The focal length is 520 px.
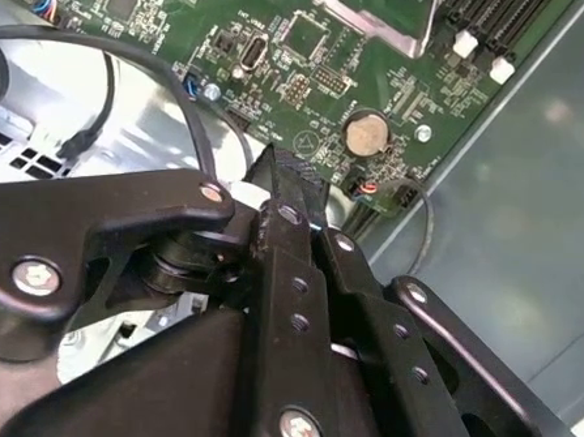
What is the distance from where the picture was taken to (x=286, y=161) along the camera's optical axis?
163mm

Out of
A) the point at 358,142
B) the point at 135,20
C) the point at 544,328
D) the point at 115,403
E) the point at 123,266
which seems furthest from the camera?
the point at 358,142

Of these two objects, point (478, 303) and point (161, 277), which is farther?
point (478, 303)

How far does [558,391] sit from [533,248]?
5.5 cm

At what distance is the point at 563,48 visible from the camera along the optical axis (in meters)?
0.222

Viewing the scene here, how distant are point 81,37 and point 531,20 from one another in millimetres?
191

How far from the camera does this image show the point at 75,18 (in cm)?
21.4

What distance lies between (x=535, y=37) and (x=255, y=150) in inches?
5.32

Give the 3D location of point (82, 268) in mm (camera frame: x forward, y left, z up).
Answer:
(76, 32, -8)

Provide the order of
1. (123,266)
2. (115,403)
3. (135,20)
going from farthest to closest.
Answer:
(135,20), (123,266), (115,403)

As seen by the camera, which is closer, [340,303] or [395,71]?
[340,303]

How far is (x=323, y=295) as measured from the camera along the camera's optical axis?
9.7cm

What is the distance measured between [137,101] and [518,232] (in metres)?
0.176

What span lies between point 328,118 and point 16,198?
0.591 feet

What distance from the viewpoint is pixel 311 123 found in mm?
244

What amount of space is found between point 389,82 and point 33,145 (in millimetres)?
175

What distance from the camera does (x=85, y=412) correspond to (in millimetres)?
60

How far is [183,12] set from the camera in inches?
8.54

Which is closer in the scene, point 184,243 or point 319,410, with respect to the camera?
point 319,410

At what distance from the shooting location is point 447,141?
0.254m

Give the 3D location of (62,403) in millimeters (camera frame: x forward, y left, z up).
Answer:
(60, 28, -22)

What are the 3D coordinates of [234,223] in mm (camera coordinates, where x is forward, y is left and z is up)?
(123, 14, -1)

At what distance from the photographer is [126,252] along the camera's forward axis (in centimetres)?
9.8
